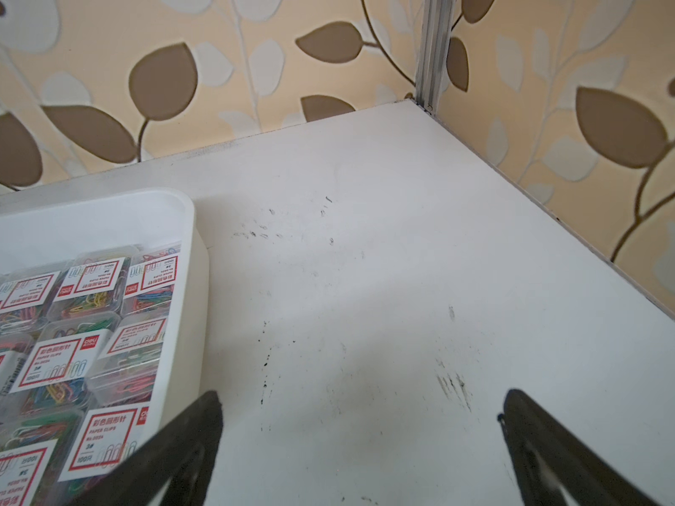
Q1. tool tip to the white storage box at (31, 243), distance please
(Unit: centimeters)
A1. about 35.2 cm

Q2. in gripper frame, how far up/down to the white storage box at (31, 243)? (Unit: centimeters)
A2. down: 2.6 cm

